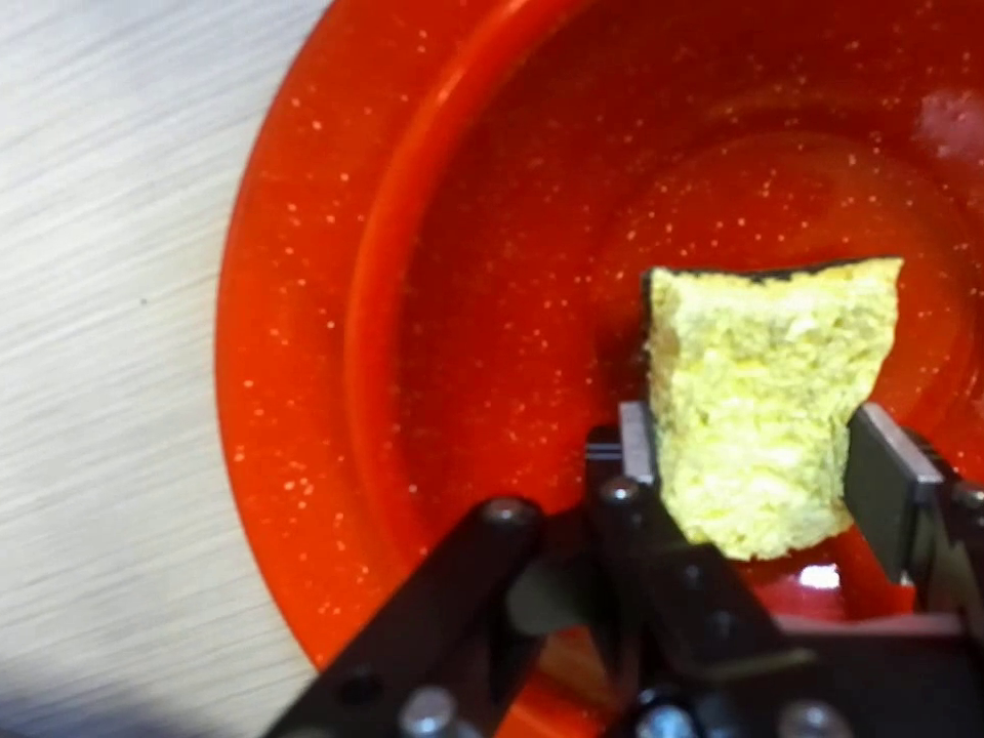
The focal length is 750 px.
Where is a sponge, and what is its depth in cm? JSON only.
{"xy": [775, 359], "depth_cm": 15.3}
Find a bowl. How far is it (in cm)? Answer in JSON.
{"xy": [514, 306], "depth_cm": 17.0}
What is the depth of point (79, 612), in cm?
20.8
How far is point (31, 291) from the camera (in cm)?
18.1
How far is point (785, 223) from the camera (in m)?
0.167
